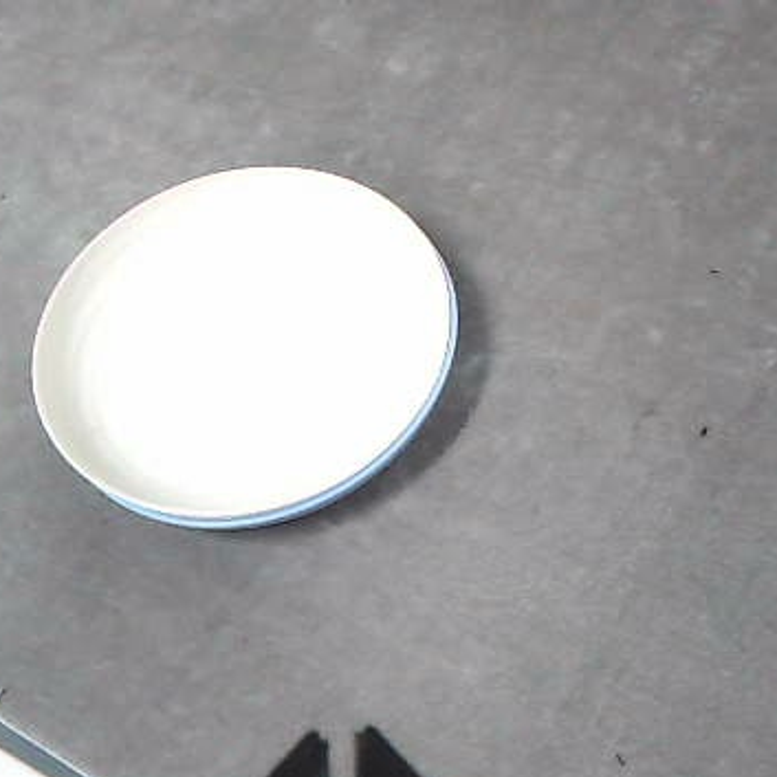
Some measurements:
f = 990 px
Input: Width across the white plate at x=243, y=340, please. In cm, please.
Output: 20.2 cm
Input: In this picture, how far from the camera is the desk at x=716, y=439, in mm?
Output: 423 mm
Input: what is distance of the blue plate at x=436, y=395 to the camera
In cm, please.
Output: 43.8 cm
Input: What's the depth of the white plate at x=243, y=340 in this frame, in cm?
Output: 49.4 cm
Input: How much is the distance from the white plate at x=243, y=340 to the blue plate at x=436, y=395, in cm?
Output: 11.2 cm
